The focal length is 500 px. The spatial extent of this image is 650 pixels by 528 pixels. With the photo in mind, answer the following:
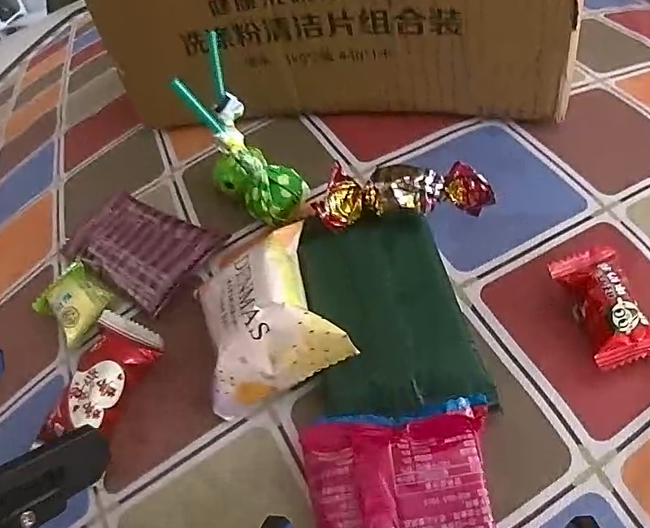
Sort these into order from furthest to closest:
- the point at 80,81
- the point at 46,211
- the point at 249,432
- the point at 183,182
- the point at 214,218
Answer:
the point at 80,81 > the point at 46,211 > the point at 183,182 > the point at 214,218 > the point at 249,432

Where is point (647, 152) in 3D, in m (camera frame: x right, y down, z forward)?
(0.144, -0.061, 0.196)

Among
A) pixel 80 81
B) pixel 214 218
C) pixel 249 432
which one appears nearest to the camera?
pixel 249 432

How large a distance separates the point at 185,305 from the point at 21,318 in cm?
10.8

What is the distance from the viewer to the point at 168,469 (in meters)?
0.154

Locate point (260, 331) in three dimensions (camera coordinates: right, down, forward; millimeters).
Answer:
(-19, 19, 146)

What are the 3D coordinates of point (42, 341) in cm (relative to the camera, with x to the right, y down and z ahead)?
(-13.6, 2.7, 21.1)

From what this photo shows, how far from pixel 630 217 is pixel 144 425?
20.2 cm

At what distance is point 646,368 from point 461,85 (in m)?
0.145

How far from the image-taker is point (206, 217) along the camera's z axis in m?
0.226

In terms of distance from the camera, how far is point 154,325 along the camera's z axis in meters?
0.194

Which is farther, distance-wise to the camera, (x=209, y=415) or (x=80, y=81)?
(x=80, y=81)

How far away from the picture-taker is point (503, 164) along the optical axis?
20.5 cm

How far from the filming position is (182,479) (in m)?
0.151

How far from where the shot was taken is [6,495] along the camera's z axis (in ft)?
0.322

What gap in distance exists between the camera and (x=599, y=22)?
287mm

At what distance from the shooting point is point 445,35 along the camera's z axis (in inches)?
7.63

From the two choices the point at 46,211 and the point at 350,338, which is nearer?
the point at 350,338

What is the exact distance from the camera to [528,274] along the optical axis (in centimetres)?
16.7

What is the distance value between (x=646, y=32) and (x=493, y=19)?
18.8 centimetres

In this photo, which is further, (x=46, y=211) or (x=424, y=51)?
(x=46, y=211)

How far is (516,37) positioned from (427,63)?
1.61 inches

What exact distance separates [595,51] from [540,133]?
10.5 centimetres
